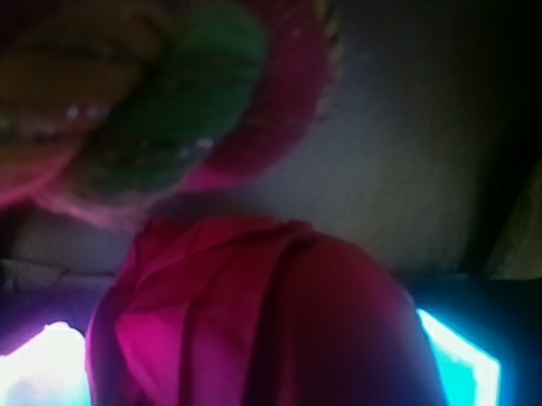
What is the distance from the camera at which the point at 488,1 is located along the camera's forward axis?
9.4 centimetres

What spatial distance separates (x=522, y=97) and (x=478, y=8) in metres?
0.024

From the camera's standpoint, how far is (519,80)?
0.322 feet

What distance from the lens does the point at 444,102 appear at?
0.094 meters

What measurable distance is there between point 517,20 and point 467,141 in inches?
1.33

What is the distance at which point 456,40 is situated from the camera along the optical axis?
0.092 meters

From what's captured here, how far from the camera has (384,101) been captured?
0.294ft

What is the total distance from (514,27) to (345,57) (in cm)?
4.6

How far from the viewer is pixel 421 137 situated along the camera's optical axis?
0.093 m

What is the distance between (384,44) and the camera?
8.8 cm

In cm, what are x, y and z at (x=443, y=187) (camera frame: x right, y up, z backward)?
(4.1, 0.4, -9.6)

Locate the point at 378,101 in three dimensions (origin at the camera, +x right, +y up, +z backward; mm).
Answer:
(24, 23, -89)

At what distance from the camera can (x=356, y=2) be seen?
0.085m

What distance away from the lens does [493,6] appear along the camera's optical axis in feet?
0.309

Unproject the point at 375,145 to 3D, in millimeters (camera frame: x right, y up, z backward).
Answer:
(23, 13, -90)
